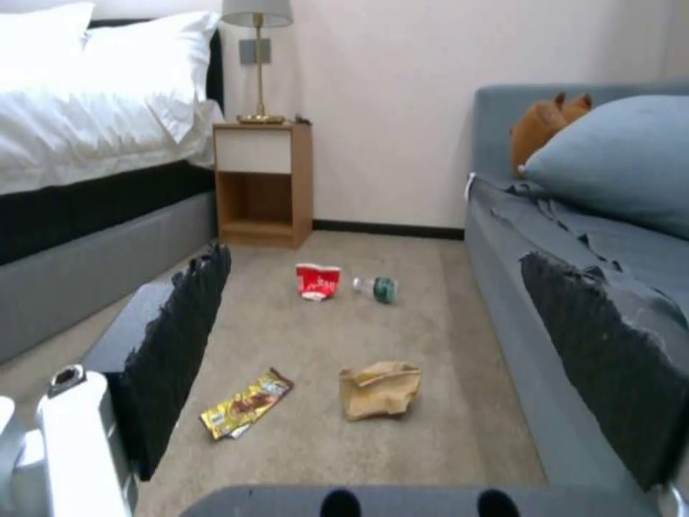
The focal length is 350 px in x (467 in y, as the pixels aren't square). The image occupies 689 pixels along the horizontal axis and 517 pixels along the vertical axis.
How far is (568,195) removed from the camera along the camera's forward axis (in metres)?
0.799

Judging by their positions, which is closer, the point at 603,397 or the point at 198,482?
the point at 603,397

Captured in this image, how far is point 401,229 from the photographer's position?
1877 mm

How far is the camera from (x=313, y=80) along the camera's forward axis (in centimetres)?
182.5

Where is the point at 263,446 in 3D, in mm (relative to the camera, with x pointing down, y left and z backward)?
(272, 160, -677)

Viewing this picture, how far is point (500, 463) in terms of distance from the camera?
2.137ft

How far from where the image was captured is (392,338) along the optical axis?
3.347 feet

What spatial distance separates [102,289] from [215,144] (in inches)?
28.15

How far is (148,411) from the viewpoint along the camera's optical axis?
0.071 m

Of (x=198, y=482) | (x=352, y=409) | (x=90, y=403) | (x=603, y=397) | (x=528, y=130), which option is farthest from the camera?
(x=528, y=130)

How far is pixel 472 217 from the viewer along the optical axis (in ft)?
4.535

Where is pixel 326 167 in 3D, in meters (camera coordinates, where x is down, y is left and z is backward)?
(-0.377, 0.102, -1.892)

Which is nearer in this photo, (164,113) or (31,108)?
(31,108)

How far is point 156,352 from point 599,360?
0.106m

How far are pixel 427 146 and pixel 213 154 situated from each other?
1.057 meters

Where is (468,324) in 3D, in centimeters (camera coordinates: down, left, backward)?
(15.1, -38.6, -108.7)

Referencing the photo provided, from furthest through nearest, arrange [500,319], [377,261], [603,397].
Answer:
1. [377,261]
2. [500,319]
3. [603,397]

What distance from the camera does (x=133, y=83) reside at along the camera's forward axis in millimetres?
1245

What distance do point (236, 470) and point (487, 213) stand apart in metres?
0.865

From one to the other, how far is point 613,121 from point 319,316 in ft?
2.787

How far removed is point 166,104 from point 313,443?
113.6 centimetres

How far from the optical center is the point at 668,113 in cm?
72.4

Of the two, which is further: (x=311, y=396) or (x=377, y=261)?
(x=377, y=261)
